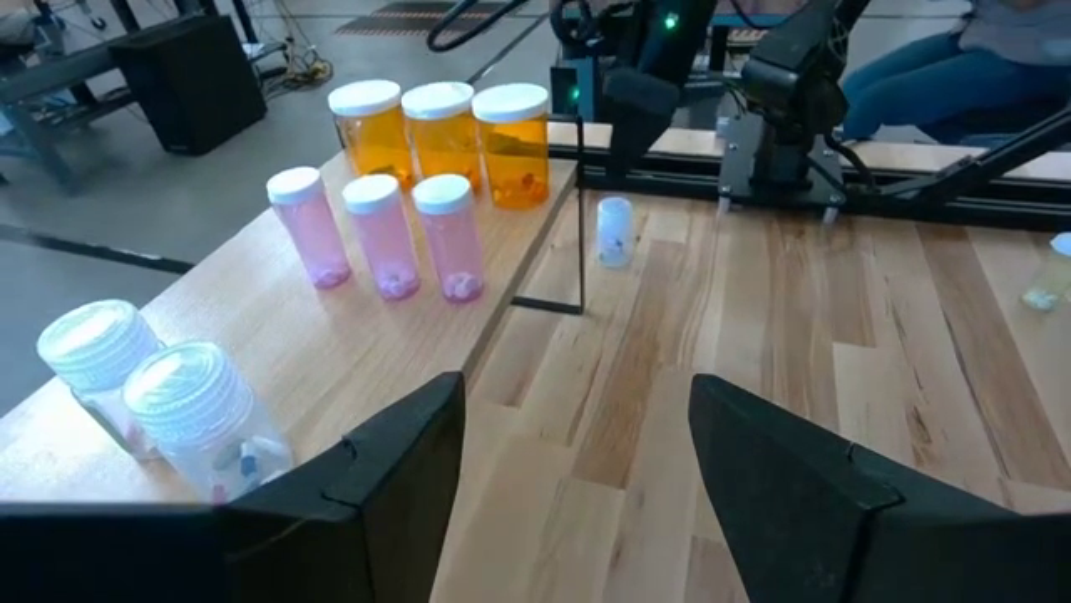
Tapping the pink bottle near (295,185) on its right side as the camera sees it: will that move the pink bottle near (295,185) away from the white cap near (507,103)?
(A) yes
(B) no
(A)
If you tore the picture into two strips with a vertical tear separating the pink bottle near (295,185) from the white cap near (507,103), which strip would the pink bottle near (295,185) be on, the right or left strip?
(A) left
(B) right
(A)
